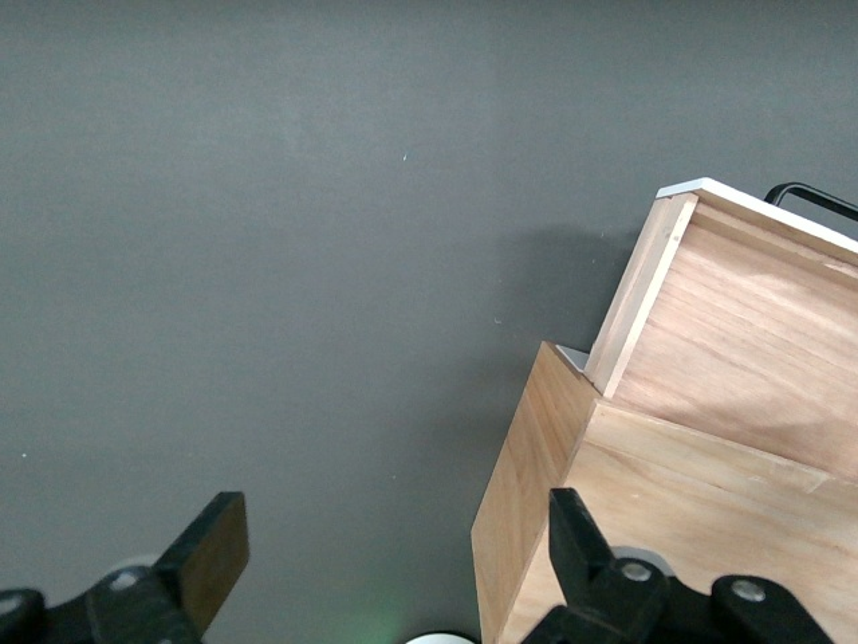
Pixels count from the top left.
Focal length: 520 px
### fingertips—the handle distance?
43.6 centimeters.

